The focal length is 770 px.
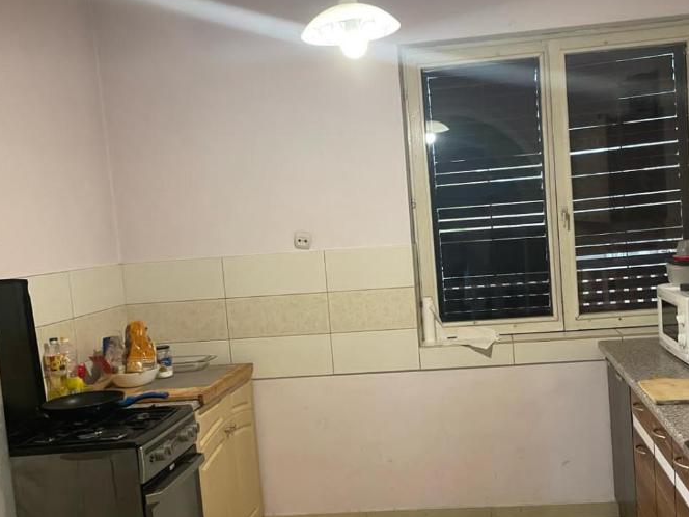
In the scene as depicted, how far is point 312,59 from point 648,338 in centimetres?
210

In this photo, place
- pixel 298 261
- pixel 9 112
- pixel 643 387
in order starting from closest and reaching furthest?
pixel 643 387
pixel 9 112
pixel 298 261

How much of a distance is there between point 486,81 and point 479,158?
0.37 m

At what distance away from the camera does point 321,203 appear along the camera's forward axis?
3840 mm

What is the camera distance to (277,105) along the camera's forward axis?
386 cm

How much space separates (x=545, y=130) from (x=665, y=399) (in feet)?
5.51

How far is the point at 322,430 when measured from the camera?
3902 mm

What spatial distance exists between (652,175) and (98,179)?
2697 millimetres

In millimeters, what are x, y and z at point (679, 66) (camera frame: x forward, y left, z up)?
(3621, -1596, 914)

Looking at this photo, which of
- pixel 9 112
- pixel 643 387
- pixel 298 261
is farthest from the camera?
pixel 298 261

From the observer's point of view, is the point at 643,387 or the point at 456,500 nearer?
the point at 643,387

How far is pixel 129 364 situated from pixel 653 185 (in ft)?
8.47

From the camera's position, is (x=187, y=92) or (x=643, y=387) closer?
(x=643, y=387)

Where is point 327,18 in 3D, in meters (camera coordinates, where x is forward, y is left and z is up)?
(2.62, 0.05, 0.79)

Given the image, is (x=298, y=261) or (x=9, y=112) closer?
(x=9, y=112)

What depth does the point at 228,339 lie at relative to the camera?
396 cm

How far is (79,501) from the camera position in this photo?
2.58 metres

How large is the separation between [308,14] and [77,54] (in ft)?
3.67

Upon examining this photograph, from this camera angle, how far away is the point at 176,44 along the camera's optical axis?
13.0 feet

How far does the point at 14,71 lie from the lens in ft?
11.0

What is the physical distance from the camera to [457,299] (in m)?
3.85

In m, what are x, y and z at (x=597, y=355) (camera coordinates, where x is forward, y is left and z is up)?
(3.65, -1.23, -0.47)

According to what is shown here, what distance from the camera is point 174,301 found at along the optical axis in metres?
4.00
